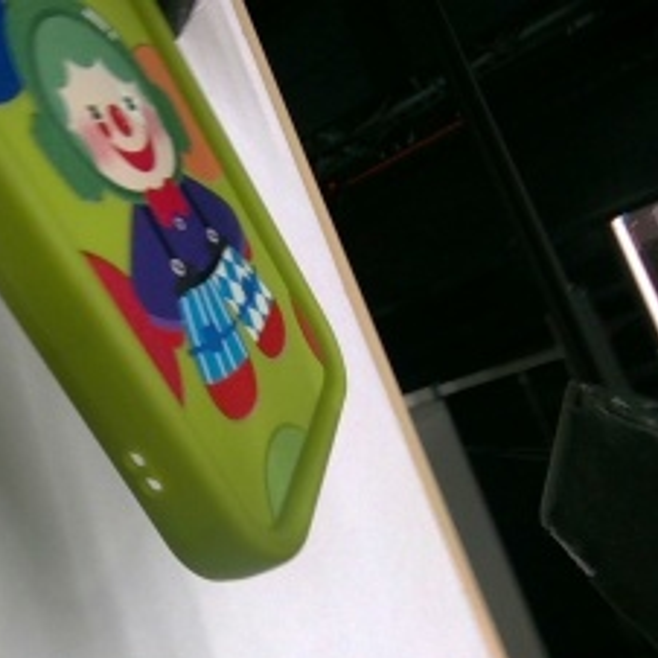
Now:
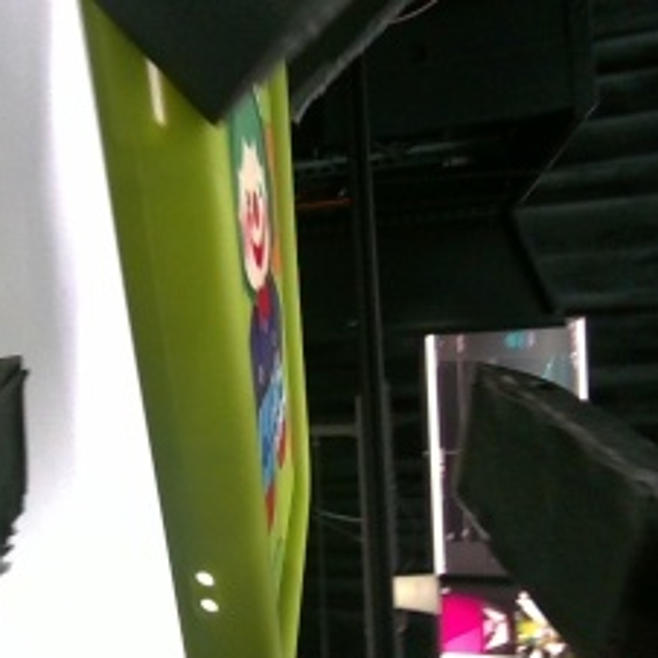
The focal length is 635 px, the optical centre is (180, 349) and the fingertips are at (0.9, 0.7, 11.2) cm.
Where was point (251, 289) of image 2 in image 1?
[126, 190]
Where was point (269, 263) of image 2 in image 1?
[177, 167]
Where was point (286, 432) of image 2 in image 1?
[284, 324]
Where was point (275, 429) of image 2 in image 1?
[239, 320]
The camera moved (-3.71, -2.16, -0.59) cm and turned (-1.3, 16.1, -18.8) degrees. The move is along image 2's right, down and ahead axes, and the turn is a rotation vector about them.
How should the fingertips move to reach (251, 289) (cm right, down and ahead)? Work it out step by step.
Same point in image 1: (126, 190)
Lens distortion: small
Without the rotation = (126, 190) rotated by (1.3, -16.1, 18.8) degrees = (1, 126)
Parallax in x = 1 - 251 = -250 px
Pixels from centre = 1 - 180 = -179 px
Depth = (focal length × move right - pixels from centre × move ahead) / parallax = (635 × (-3.71) - (-179) × (-0.59)) / (-250) = (-2355.85 - 105.61) / (-250) = -2461.46 / (-250) = 9.8 cm
Right of the camera = (x - centre x) × depth / focal length = (251 - 180) × 9.8 / 635 = 1.1 cm
Down from the camera = (y - centre y) × depth / focal length = (289 - 349) × 9.8 / 635 = -0.9 cm
Offset = (right, down, depth) - fingertips = (1.1, -0.9, 9.8) - (0.9, 0.7, 11.2) = (0.2, -1.6, -1.4) cm
Between the fingers? no
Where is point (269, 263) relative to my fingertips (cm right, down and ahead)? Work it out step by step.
Same point in image 1: (177, 167)
Lens distortion: small
Without the rotation = (177, 167) rotated by (1.3, -16.1, 18.8) degrees = (61, 125)
Parallax in x = 61 - 269 = -208 px
Pixels from centre = 61 - 180 = -119 px
Depth = (focal length × move right - pixels from centre × move ahead) / parallax = (635 × (-3.71) - (-119) × (-0.59)) / (-208) = (-2355.85 - 70.21) / (-208) = -2426.06 / (-208) = 11.7 cm
Right of the camera = (x - centre x) × depth / focal length = (269 - 180) × 11.7 / 635 = 1.6 cm
Down from the camera = (y - centre y) × depth / focal length = (263 - 349) × 11.7 / 635 = -1.6 cm
Offset = (right, down, depth) - fingertips = (1.6, -1.6, 11.7) - (0.9, 0.7, 11.2) = (0.7, -2.3, 0.5) cm
Between the fingers? no
